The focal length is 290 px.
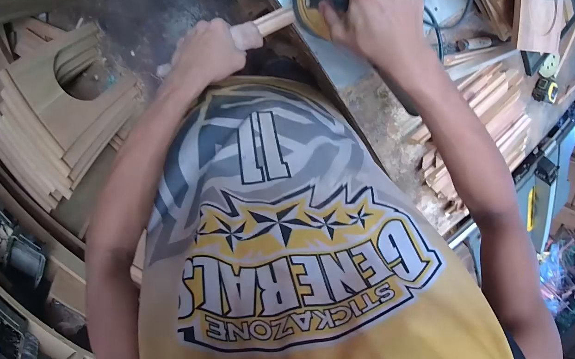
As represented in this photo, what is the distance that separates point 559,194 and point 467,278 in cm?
124.1

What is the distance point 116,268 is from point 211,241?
13.2 cm

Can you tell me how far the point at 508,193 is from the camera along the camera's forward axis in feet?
0.853

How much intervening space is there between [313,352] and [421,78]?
0.823 ft

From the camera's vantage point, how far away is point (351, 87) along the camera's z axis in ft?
1.485

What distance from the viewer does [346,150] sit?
1.104 ft

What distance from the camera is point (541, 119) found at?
603 millimetres

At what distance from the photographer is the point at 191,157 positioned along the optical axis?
38.6cm

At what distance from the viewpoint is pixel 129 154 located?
282 mm

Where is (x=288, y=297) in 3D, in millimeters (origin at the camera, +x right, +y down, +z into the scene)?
(-2, 87, 199)

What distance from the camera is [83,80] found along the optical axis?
0.988 m

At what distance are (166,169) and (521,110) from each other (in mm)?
719

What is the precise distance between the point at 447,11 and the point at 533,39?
0.174m

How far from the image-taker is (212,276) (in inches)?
8.18

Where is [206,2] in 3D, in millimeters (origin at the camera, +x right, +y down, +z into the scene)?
(-367, -711, 980)

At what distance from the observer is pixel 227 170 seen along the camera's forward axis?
0.316 metres

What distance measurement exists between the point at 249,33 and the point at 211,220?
25.4 cm

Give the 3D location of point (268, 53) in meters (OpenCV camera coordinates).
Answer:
(-0.085, -0.479, 1.026)
